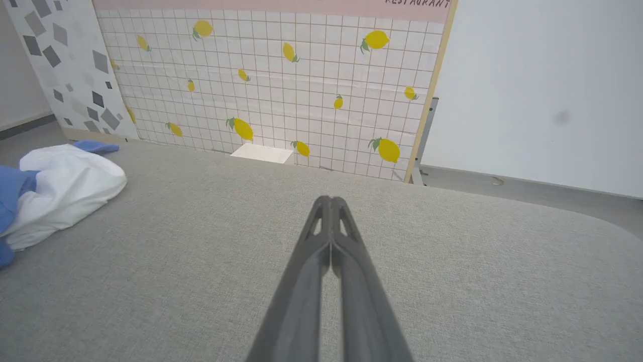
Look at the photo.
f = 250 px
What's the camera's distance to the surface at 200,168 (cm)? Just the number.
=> 44.2
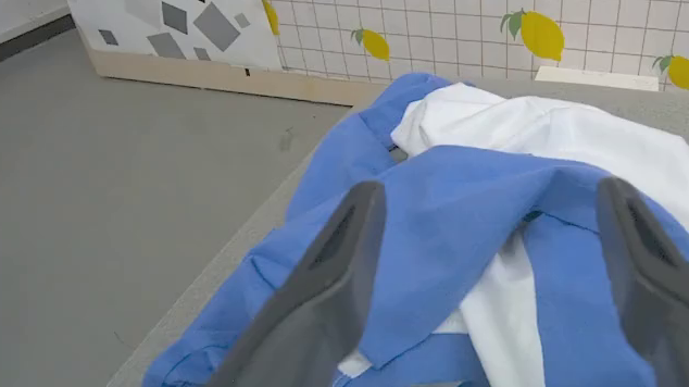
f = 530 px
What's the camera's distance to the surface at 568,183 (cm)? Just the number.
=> 20.7
